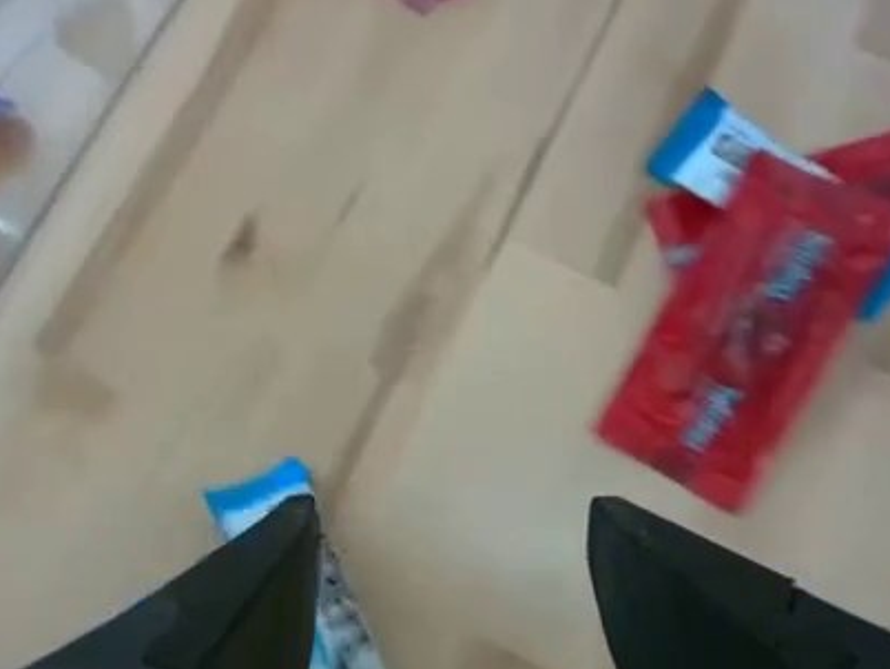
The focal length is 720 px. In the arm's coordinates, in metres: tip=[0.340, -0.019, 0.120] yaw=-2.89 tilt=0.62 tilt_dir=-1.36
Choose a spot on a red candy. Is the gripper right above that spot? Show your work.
Red candy: pixel (751, 328)
Going straight down, the gripper lands at: (415, 567)
Error right in the picture ≈ 0.110 m
Error up in the picture ≈ 0.075 m
Picture right, in the arm's axes = (cos(yaw), sin(yaw)) = (cos(-2.89), sin(-2.89)) = (-0.969, -0.249)
Picture up, in the arm's axes = (-sin(yaw), cos(yaw)) = (0.249, -0.969)
Move = error right × picture right + error up × picture up = 0.110 × (-0.969, -0.249) + 0.075 × (0.249, -0.969) = (-0.088, -0.100) m
Goal = tip + move = (0.340, -0.019) + (-0.088, -0.100) = (0.252, -0.119) m
Length of the move = √((-0.088)² + (-0.100)²) = 0.133 m
Lined up (within 0.02 m)? 0.133 ≥ 0.02, so no
